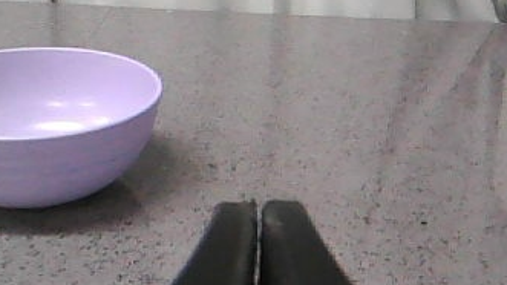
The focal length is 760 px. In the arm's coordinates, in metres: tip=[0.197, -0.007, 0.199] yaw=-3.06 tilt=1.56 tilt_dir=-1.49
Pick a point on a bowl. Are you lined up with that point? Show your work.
Bowl: at (8, 126)
Going straight down, the gripper lands: below the picture
Gap right in the picture ≈ -0.139 m
Gap up in the picture ≈ 0.298 m
Picture right, in the arm's axes = (cos(yaw), sin(yaw)) = (cos(-3.06), sin(-3.06)) = (-0.997, -0.082)
Picture up, in the arm's axes = (-sin(yaw), cos(yaw)) = (0.082, -0.997)
Move = gap right × picture right + gap up × picture up = -0.139 × (-0.997, -0.082) + 0.298 × (0.082, -0.997) = (0.163, -0.286) m
Goal = tip + move = (0.197, -0.007) + (0.163, -0.286) = (0.360, -0.293) m
Distance to move = √(0.163² + (-0.286)²) = 0.329 m
Lined up (within 0.02 m)? 0.329 ≥ 0.02, so no
